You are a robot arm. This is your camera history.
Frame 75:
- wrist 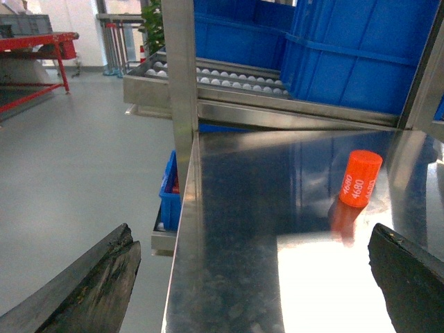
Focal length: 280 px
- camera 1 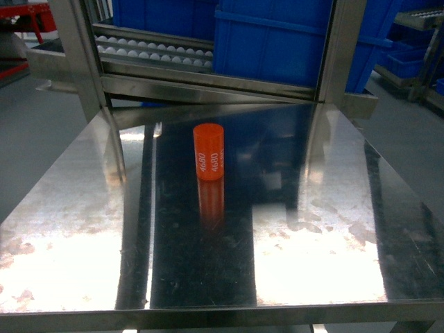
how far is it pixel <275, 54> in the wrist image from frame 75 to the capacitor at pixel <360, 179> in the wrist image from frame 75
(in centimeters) 92 centimetres.
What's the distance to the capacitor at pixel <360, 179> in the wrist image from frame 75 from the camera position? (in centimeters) 43 centimetres.
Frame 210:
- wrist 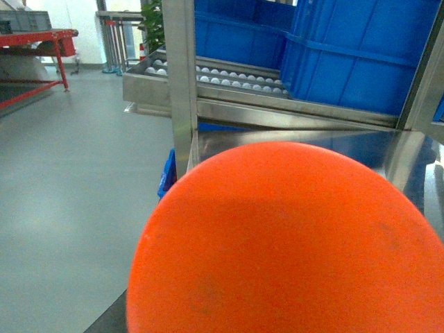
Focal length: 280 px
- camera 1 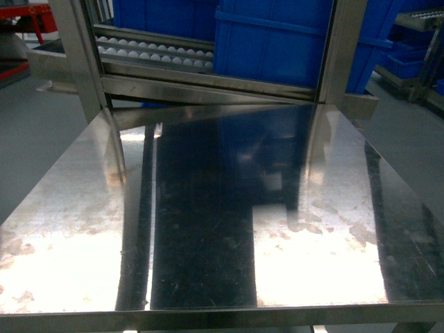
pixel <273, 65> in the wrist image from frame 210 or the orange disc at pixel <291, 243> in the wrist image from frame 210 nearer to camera The orange disc at pixel <291, 243> in the wrist image from frame 210.
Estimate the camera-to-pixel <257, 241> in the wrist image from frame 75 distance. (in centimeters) 39 centimetres.
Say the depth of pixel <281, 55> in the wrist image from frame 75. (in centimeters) 120 centimetres.
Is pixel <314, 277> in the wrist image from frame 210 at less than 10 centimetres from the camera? Yes.
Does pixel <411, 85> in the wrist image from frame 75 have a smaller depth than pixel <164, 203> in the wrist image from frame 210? No.
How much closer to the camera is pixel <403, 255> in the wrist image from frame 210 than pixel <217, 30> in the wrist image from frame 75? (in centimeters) 106 centimetres.
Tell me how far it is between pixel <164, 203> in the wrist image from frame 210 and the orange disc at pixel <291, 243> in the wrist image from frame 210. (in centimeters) 3 centimetres.
